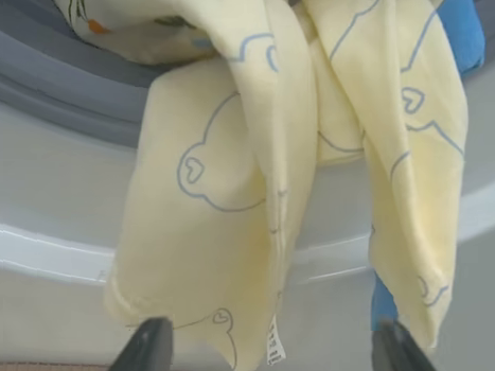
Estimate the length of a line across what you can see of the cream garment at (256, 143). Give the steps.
True size ≈ 12.7 cm
Edge pixels: (137, 164), (465, 108)
Size in pixels = √((465 − 137)² + (164 − 108)²) = 333 px
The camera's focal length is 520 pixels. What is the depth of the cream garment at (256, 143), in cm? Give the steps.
Distance = focal length × true size / size in pixels = 520 × 12.7 / 333 = 19.8 cm
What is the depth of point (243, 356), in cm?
27.9
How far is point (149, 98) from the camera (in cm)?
20.4
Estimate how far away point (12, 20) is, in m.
0.201
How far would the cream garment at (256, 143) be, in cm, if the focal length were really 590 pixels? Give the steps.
Distance = focal length × true size / size in pixels = 590 × 12.7 / 333 = 22.5 cm
